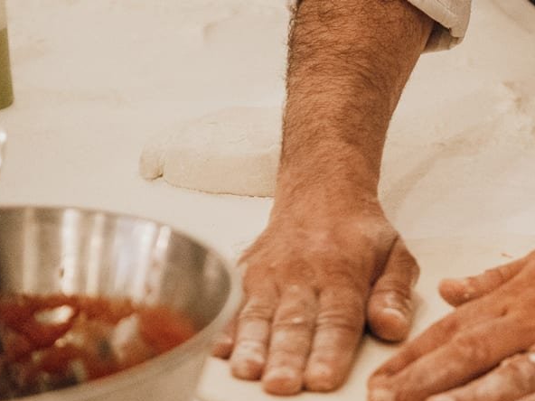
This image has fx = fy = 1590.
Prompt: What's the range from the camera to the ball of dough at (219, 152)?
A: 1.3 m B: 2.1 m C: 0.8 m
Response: A

